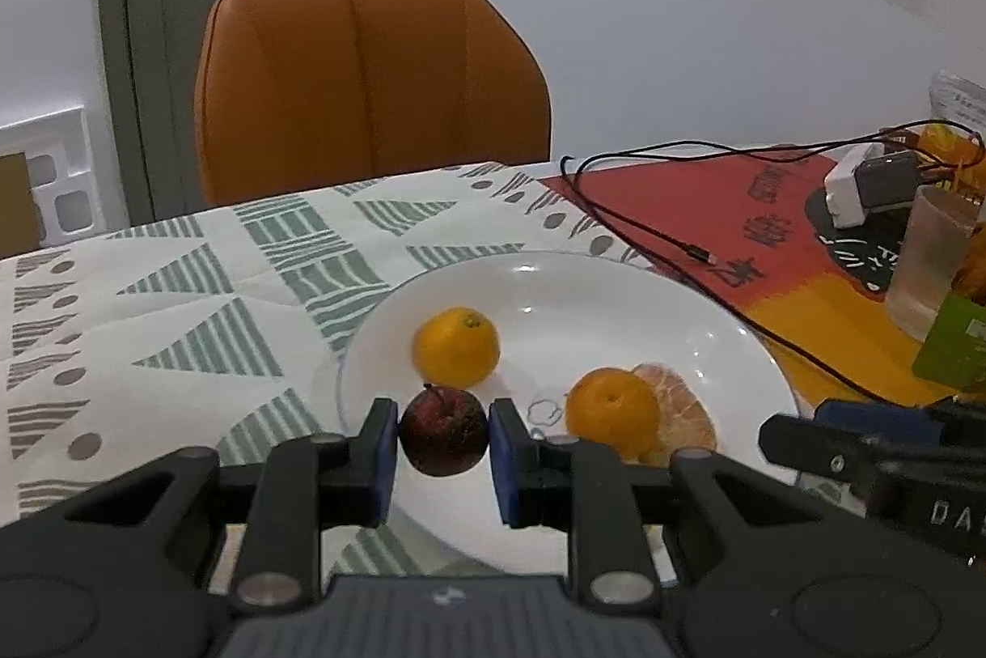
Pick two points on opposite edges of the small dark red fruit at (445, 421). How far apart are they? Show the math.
True size ≈ 2.1 cm
Edges: (436, 476), (451, 388)
Apparent size = √((451 − 436)² + (476 − 388)²) = 89 px
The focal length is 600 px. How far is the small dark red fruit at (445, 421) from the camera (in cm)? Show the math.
Depth = focal length × true size ÷ apparent size = 600 × 2.1 ÷ 89 = 14.2 cm
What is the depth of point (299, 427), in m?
0.258
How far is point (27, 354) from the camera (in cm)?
28.4
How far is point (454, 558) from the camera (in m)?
0.210
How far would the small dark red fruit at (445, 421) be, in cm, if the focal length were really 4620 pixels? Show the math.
Depth = focal length × true size ÷ apparent size = 4620 × 2.1 ÷ 89 = 109.0 cm
